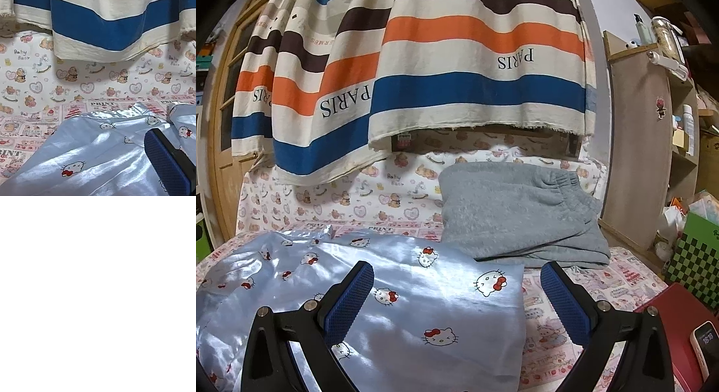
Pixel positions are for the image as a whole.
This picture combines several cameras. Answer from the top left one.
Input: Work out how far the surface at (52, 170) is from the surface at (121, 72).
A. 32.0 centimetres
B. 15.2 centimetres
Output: A. 32.0 centimetres
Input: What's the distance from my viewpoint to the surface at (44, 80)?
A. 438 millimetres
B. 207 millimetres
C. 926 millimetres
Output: A. 438 millimetres
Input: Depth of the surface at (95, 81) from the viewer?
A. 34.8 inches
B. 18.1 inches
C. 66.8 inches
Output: B. 18.1 inches
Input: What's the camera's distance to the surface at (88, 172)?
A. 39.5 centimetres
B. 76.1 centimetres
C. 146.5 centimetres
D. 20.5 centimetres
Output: D. 20.5 centimetres
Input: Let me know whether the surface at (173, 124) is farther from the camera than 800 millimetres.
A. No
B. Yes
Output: A. No
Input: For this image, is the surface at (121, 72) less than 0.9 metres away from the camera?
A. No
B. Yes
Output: B. Yes
